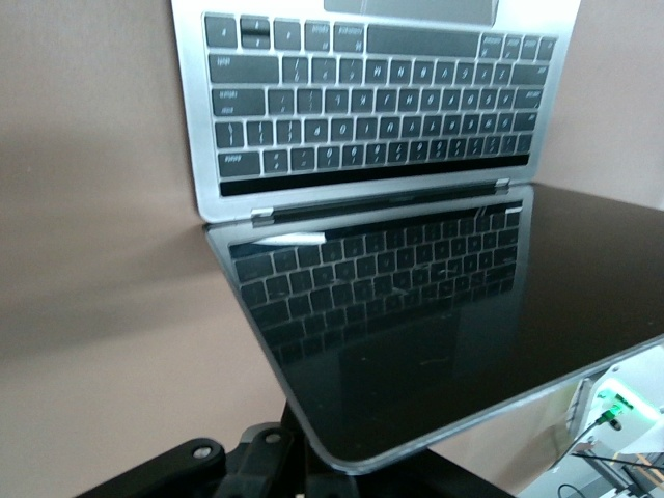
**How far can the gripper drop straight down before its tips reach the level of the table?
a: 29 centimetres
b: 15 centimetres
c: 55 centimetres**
b

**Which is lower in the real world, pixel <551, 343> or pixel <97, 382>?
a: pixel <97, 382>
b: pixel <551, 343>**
a

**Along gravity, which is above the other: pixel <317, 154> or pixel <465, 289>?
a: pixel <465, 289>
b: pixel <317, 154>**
a

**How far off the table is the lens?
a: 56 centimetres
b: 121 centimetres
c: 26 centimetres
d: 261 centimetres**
c

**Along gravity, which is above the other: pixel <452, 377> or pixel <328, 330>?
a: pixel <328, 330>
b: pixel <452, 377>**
b

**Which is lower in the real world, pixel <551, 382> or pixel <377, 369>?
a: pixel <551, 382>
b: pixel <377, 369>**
b

